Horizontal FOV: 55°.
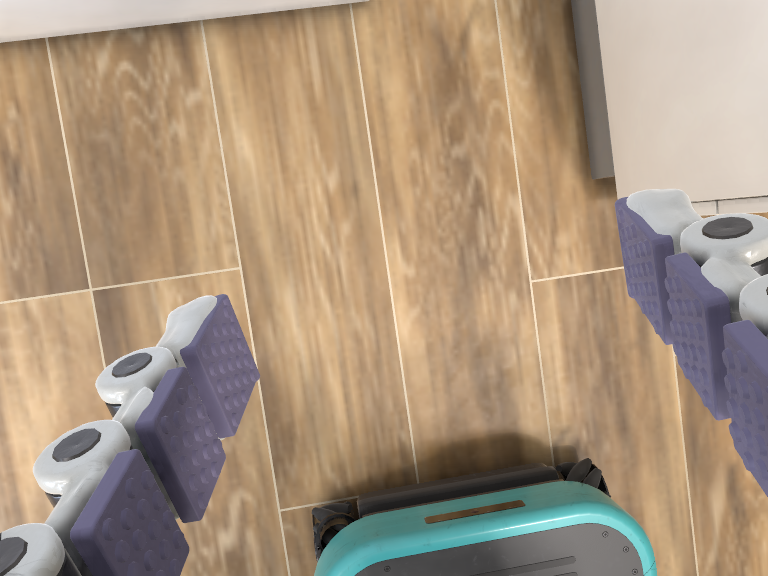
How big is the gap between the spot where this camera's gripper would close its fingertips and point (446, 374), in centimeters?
106.1

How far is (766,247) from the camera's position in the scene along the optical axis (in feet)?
0.386

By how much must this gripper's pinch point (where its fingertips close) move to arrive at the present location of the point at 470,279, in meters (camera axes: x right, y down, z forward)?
(0.131, -0.020, 1.042)

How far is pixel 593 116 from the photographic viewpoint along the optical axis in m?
1.155

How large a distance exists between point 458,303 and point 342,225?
0.740ft

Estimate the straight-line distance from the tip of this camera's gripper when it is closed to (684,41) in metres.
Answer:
0.849

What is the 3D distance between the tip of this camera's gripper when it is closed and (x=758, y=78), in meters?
0.731

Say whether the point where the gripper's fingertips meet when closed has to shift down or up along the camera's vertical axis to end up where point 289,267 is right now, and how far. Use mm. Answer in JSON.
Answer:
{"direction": "up", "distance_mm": 39}

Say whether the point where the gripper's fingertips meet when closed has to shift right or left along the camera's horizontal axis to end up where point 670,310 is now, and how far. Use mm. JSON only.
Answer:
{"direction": "right", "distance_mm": 40}

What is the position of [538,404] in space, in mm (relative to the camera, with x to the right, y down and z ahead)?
(256, 193, 1218)

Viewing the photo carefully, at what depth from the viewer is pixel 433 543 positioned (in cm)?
96.8

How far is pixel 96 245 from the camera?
1.125 metres

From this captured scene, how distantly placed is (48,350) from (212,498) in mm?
343

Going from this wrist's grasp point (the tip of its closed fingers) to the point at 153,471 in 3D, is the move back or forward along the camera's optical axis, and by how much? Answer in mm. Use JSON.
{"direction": "back", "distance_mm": 22}

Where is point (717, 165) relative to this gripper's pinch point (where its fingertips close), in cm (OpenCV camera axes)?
(37.0, -14.6, 68.7)

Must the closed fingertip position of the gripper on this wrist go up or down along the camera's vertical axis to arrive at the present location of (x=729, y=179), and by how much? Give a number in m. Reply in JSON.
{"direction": "up", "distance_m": 0.127}

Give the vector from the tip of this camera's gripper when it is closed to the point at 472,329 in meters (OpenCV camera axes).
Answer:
(0.135, 0.061, 1.048)

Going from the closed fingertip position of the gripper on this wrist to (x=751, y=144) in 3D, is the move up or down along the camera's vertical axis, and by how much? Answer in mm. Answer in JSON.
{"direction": "up", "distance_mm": 156}

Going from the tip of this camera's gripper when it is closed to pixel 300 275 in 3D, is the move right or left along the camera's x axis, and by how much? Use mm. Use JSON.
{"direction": "left", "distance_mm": 140}

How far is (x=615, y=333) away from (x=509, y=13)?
1.793 ft
